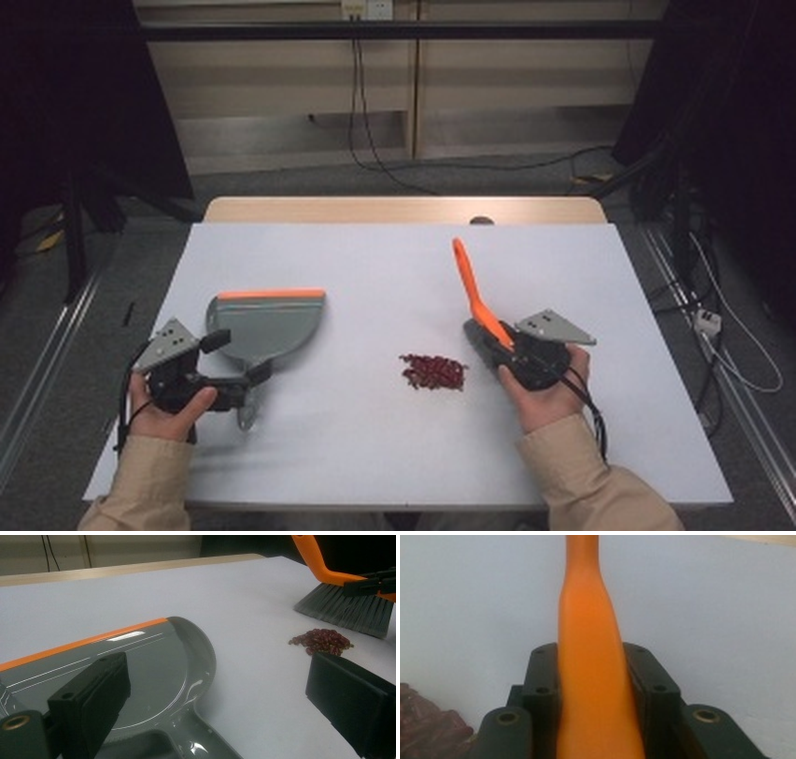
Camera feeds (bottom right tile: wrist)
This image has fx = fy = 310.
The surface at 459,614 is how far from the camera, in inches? That's 8.6 inches.
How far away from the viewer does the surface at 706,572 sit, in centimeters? It's roughly 27.6 centimeters from the lens.
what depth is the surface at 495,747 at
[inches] Maybe 2.3 inches.
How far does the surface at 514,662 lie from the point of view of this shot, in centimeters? Estimated at 18.8 centimeters.
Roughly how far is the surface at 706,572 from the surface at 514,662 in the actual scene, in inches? Around 7.3 inches.
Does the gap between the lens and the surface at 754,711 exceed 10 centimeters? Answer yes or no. Yes
